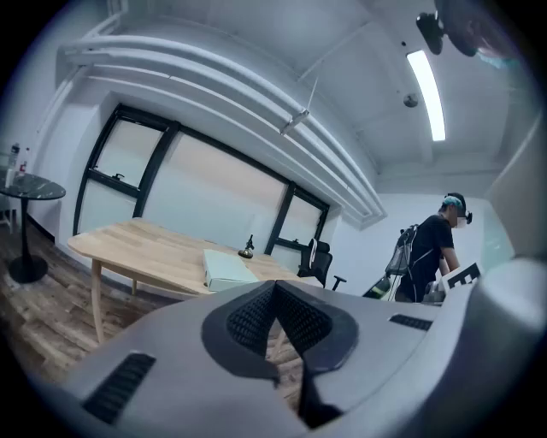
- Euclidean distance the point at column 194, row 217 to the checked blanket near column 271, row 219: No checked blanket in view.
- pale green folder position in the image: column 226, row 273
